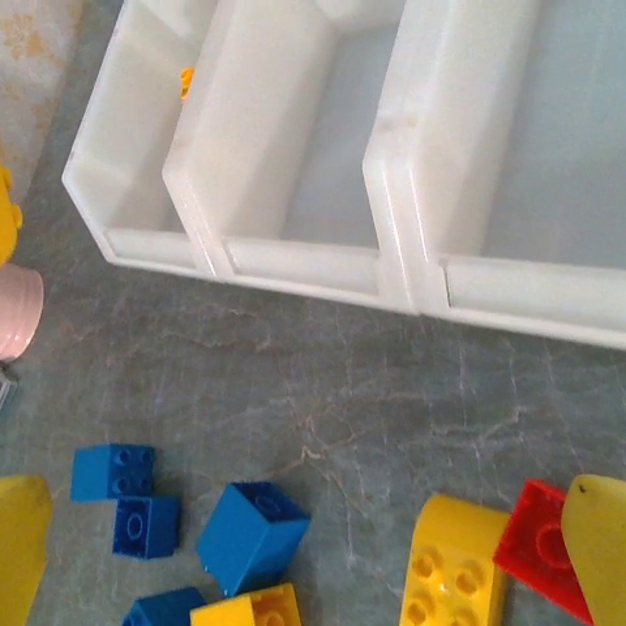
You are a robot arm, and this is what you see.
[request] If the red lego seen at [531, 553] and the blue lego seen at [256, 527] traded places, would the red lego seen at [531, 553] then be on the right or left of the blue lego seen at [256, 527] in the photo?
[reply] left
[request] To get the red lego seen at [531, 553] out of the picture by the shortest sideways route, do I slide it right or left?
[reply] right
